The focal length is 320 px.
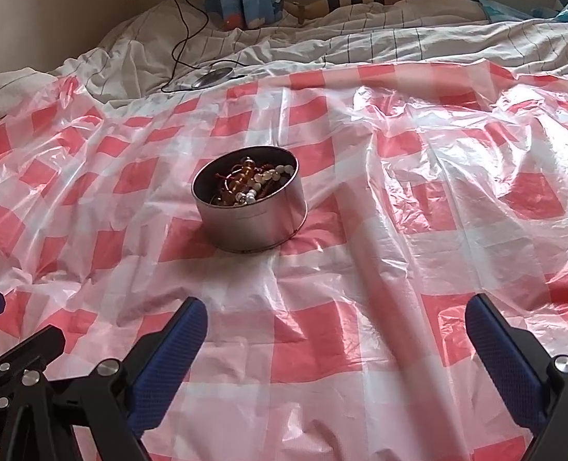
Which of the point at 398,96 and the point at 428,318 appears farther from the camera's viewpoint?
the point at 398,96

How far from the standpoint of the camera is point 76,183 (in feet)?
1.336

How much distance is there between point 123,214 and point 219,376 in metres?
0.235

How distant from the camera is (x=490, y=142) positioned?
282mm

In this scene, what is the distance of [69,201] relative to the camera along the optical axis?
381 mm

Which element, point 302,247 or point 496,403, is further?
point 302,247

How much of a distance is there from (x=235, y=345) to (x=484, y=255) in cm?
19.0

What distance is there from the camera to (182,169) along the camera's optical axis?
0.368 m

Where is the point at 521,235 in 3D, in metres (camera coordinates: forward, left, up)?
(0.196, -0.180, -0.007)

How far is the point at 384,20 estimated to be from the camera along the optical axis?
69.1 cm

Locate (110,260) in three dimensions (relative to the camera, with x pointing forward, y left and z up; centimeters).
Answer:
(29.7, 18.2, -3.3)

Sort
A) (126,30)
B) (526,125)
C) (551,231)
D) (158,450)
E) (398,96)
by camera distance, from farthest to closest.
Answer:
(126,30) > (398,96) > (526,125) > (551,231) > (158,450)

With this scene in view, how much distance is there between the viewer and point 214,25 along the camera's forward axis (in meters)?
0.804

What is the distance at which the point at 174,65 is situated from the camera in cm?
76.5

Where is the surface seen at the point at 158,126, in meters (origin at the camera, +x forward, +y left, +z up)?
(0.495, 0.219, 0.171)

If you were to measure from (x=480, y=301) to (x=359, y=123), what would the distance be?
294 millimetres

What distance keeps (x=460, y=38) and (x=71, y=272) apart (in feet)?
2.641

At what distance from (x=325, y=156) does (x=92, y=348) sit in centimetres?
29.6

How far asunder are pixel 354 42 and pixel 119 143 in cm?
54.9

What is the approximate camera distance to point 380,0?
2.629ft

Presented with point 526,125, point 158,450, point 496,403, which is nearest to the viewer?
point 496,403

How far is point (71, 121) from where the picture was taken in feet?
1.566

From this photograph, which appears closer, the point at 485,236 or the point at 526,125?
the point at 485,236
